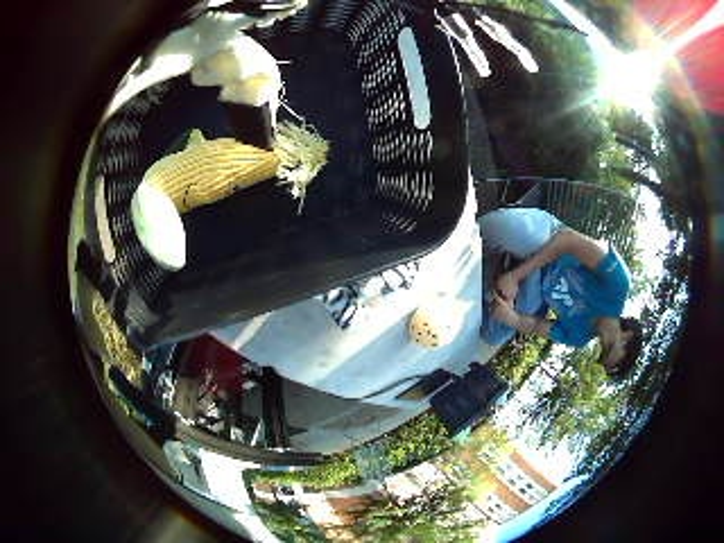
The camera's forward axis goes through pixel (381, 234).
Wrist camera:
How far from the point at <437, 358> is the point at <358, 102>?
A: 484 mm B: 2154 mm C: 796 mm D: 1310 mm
C: 796 mm
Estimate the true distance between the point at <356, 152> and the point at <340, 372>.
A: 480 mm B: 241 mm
A: 480 mm
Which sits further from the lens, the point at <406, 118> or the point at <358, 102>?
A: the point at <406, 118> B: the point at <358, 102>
B: the point at <358, 102>
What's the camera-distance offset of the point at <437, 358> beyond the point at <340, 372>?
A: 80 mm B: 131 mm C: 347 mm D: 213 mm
D: 213 mm
